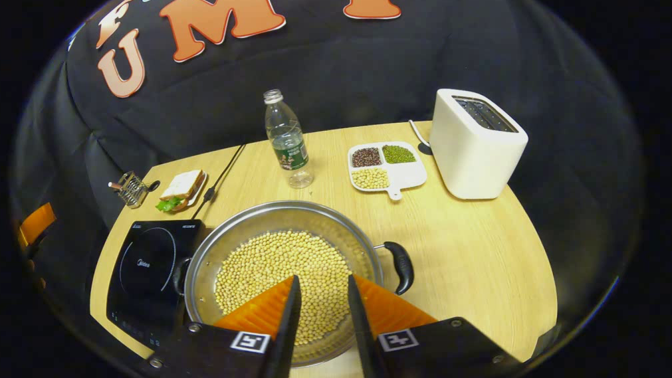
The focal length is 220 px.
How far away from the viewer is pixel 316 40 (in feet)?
1.403

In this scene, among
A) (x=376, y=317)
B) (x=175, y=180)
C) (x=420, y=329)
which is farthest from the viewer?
(x=175, y=180)

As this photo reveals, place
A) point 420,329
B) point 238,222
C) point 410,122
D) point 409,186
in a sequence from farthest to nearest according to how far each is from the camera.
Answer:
point 410,122 → point 409,186 → point 238,222 → point 420,329

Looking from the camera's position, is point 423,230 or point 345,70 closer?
point 423,230

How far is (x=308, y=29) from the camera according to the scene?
399mm

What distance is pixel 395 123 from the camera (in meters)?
0.613

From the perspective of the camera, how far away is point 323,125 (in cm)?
64.9

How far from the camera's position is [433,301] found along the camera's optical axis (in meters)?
0.242

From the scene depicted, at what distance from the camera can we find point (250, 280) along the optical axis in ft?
0.957

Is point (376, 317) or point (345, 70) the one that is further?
point (345, 70)

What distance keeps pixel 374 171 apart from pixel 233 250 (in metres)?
0.317

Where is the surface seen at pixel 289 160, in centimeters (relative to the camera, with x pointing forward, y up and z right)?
(39.2, 6.1, -8.7)

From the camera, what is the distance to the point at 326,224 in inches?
12.24

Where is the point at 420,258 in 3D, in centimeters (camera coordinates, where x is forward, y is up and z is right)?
(29.9, -12.3, 13.3)

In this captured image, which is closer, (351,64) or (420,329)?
(420,329)

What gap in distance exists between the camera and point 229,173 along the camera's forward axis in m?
0.538

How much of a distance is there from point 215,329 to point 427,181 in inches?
17.27

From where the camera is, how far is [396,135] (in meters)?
0.559

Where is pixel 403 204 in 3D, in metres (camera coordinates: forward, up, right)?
(0.385, -0.034, 0.126)

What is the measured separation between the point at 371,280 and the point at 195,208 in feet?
1.476

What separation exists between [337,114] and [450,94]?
1.168 feet

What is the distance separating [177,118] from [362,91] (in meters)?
0.649

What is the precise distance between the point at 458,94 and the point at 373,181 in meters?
0.292
